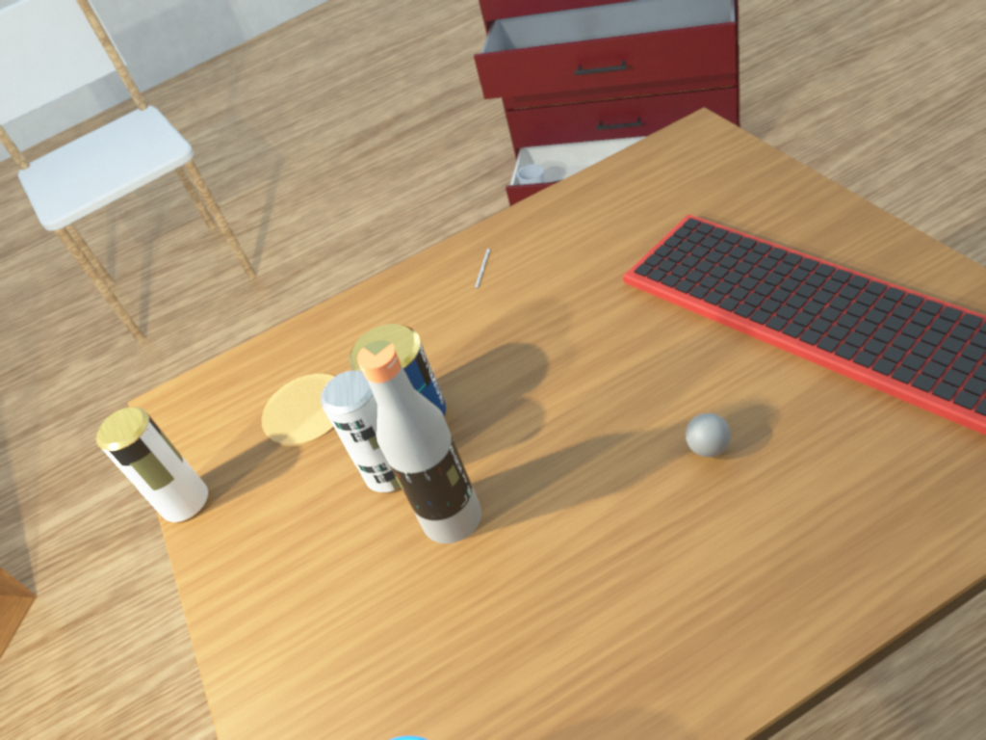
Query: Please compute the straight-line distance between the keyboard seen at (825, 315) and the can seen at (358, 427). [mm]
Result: 486mm
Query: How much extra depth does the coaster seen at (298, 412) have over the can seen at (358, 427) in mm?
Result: 180mm
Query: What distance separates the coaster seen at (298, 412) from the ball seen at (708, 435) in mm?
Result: 459mm
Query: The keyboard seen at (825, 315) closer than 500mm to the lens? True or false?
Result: false
